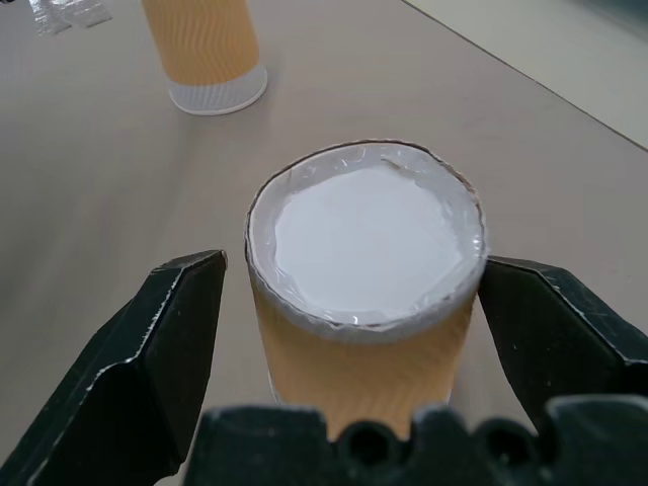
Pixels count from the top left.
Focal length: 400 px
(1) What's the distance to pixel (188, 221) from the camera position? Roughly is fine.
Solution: Around 0.20 m.
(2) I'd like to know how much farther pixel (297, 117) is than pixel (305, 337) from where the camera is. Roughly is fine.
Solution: Around 0.17 m.
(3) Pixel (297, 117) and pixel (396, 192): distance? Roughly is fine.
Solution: Around 0.16 m.
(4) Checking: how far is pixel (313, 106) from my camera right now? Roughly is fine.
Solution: Around 0.26 m.
